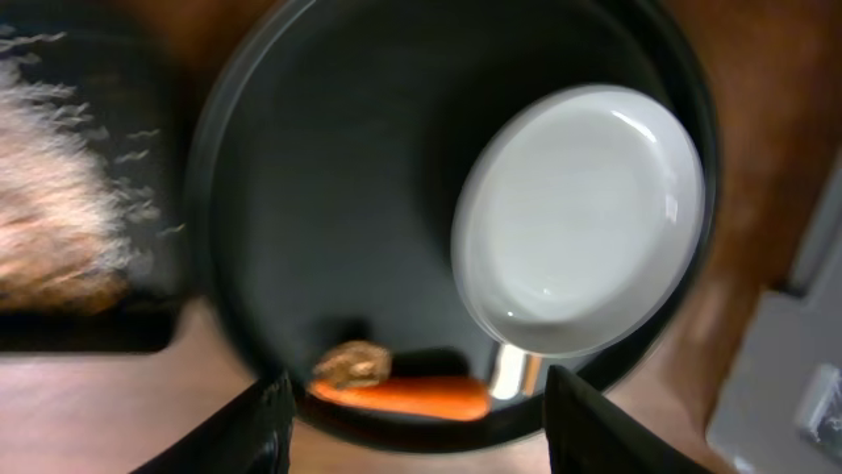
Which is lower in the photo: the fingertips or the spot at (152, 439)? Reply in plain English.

In the photo, the spot at (152, 439) appears lower than the fingertips.

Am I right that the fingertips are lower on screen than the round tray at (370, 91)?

Yes.

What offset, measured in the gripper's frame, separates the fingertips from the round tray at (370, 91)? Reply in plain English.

To get to the round tray: 0.032 m to the left, 0.037 m up and 0.207 m forward.

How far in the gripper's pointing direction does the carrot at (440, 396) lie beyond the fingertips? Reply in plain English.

Roughly 0.164 m.

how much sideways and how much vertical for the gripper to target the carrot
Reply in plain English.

You'd go 0.014 m to the right and 0.175 m down.

